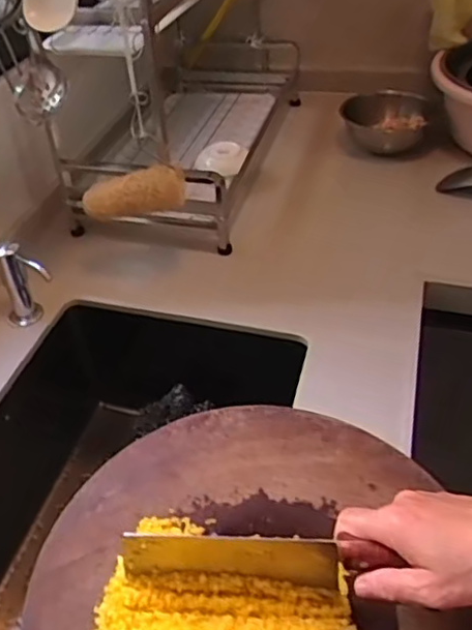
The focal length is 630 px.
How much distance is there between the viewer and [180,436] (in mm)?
655

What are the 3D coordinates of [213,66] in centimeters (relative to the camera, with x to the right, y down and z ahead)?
(-4.7, -53.4, 129.5)

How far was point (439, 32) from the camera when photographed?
1.072 m

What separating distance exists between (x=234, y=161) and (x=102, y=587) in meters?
0.697

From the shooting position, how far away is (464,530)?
17.09 inches

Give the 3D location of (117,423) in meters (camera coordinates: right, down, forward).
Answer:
(-0.188, 0.169, 0.997)

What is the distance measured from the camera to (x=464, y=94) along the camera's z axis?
98.1 centimetres

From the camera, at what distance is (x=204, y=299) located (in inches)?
33.19

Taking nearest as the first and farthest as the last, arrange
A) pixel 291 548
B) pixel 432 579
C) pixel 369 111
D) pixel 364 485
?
pixel 432 579
pixel 291 548
pixel 364 485
pixel 369 111

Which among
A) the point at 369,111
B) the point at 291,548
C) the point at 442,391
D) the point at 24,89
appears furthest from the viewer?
the point at 369,111

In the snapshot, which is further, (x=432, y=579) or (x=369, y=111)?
(x=369, y=111)

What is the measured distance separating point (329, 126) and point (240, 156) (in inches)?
10.14

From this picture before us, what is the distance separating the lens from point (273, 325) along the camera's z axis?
0.818m

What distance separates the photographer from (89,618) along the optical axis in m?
0.527

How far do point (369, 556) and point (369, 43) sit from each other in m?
1.205

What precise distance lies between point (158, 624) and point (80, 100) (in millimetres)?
693

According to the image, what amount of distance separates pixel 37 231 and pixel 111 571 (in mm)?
597

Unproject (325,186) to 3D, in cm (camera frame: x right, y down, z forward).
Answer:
(15.1, -21.8, 105.7)

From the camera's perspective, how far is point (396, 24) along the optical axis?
1329 mm

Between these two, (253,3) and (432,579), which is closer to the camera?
(432,579)

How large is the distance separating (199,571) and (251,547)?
5.5 cm

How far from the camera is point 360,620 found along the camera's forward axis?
513 mm

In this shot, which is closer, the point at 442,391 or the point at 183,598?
the point at 183,598
